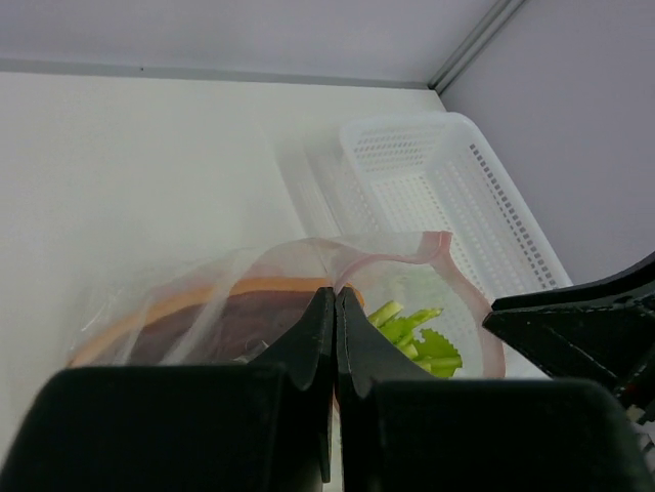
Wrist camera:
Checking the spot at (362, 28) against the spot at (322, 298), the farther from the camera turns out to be the spot at (362, 28).
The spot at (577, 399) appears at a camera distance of 32 millimeters.
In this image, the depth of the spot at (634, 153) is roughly 586 millimeters.
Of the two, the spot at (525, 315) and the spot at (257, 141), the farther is the spot at (257, 141).
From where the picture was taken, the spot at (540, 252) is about 562 millimeters away.
